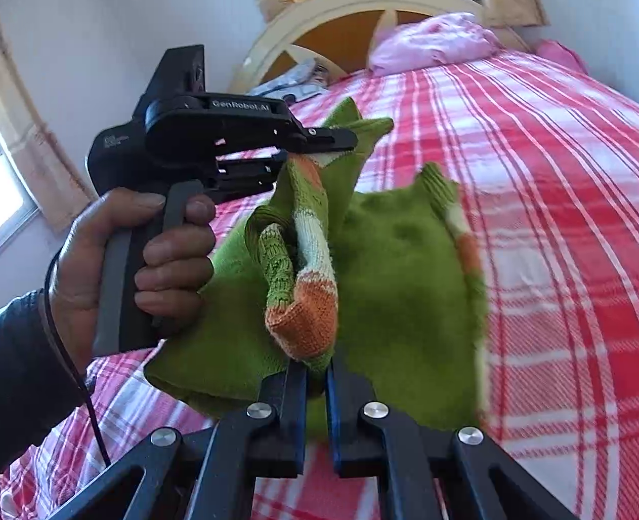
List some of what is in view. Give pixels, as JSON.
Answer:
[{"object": "orange-and-white striped cuff", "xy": [308, 272]}]

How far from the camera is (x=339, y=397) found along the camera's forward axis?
0.09 metres

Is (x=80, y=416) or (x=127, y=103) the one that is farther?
(x=127, y=103)

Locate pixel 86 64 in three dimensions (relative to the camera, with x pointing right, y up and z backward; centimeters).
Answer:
(-151.8, 130.4, -130.1)

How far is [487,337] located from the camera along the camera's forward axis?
0.16 meters

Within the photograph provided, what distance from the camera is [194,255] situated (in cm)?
15.9

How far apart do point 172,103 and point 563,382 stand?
243mm

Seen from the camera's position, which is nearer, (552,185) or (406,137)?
(552,185)

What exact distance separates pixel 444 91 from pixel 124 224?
0.73m

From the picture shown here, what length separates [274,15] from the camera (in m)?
1.37

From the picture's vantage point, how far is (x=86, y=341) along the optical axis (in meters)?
0.13

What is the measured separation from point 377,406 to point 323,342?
30mm

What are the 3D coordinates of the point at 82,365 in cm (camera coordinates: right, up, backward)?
(-13.5, -6.0, -13.3)

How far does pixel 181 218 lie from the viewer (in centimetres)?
15.7

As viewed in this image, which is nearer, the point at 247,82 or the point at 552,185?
the point at 552,185

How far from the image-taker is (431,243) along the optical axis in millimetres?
215

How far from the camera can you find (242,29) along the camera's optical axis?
1.48 metres

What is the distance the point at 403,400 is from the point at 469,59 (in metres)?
1.25
